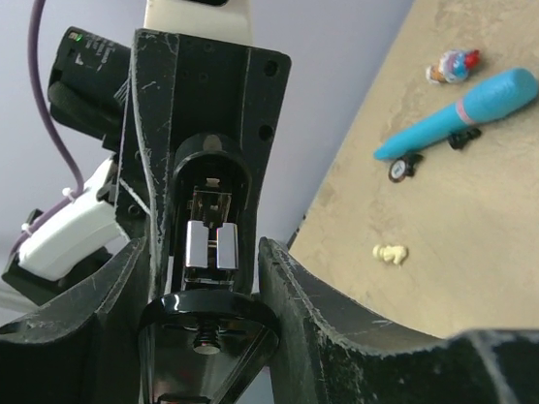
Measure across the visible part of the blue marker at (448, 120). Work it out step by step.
True span: about 22.6 cm
Opposite edges: (375, 158), (534, 78)
Apparent span = sqrt((534 - 375)^2 + (158 - 78)^2) = 178 px
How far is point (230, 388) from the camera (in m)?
0.121
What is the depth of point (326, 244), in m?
0.728
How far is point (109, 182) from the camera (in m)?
0.368
